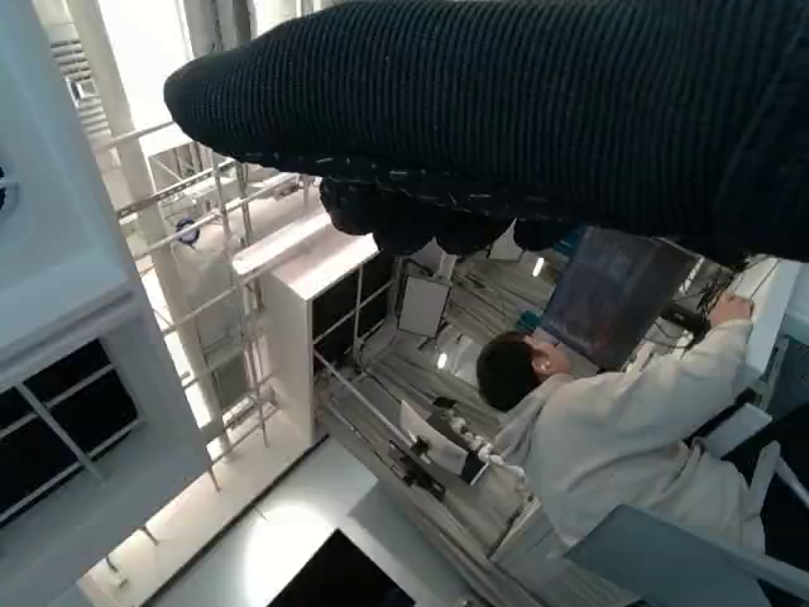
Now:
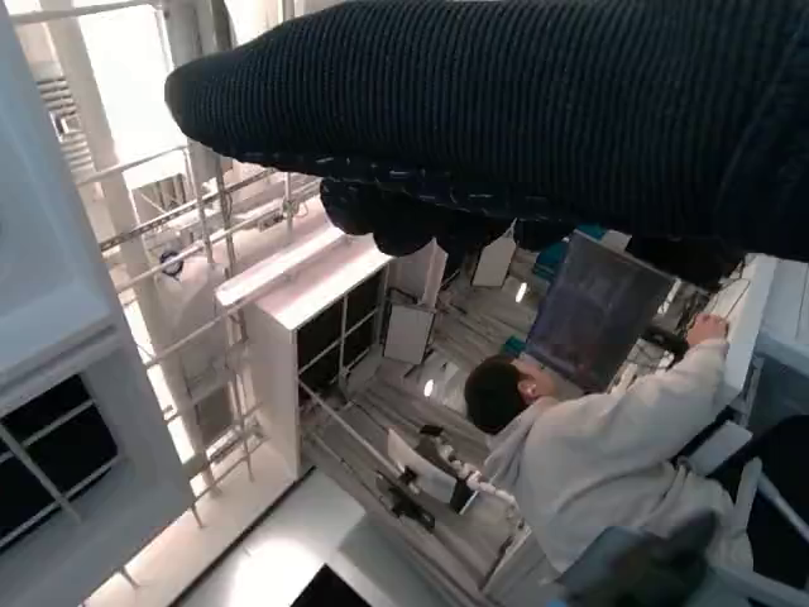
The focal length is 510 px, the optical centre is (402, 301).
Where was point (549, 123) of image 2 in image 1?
on the gripper
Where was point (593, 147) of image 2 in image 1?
on the gripper
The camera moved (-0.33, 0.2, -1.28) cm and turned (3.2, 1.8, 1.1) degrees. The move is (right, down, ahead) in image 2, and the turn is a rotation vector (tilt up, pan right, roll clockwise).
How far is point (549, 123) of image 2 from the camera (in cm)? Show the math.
In image 1: it moves with the camera, so can't triangulate
Estimated depth: about 6.2 cm
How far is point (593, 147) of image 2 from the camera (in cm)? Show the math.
In image 1: it moves with the camera, so can't triangulate
Estimated depth: about 6.0 cm
